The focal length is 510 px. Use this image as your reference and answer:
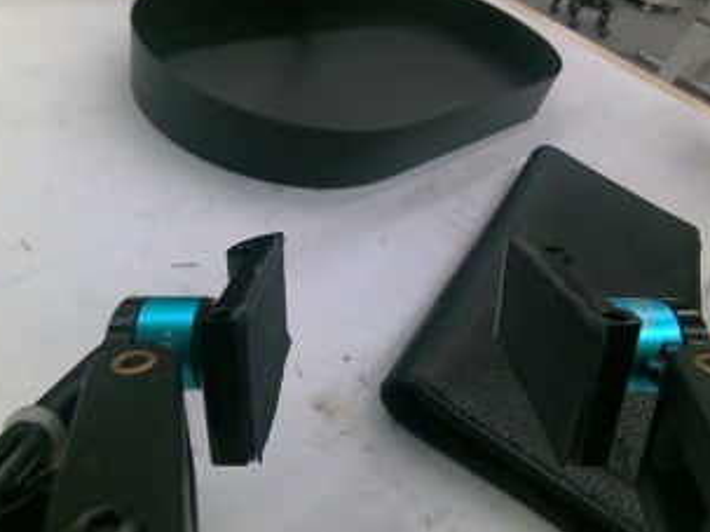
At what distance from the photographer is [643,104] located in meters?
0.425

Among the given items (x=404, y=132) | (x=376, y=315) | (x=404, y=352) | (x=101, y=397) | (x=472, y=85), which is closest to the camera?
(x=101, y=397)

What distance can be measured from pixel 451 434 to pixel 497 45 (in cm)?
34.2

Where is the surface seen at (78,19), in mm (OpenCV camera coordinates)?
(-148, -132, 269)

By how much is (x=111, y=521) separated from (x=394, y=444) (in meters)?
0.112

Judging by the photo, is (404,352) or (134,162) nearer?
(404,352)

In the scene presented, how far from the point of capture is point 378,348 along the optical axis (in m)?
0.172

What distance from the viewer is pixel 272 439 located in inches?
5.51

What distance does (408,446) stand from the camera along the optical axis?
0.491 ft

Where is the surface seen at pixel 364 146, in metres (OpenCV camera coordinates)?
(0.004, -0.050, 0.214)

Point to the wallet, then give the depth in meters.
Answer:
(617,242), 0.226 meters

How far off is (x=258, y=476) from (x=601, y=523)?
0.094 meters

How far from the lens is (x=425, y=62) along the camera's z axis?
0.358 meters

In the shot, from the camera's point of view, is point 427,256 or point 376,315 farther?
point 427,256

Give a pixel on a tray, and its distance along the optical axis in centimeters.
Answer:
(322, 83), 29.4 centimeters

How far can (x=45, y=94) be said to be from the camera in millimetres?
217

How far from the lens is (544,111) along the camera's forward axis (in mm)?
354

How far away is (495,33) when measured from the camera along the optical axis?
1.296 feet

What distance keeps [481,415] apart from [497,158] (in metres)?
0.184
